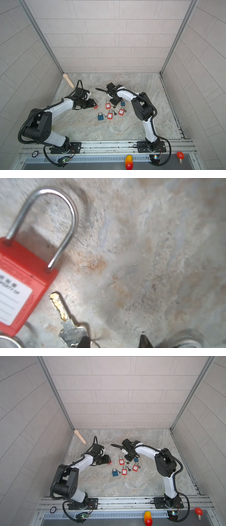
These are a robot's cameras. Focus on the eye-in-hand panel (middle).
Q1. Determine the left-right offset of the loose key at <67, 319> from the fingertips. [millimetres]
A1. 33 mm to the left

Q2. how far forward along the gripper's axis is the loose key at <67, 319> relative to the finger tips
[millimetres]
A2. Around 21 mm

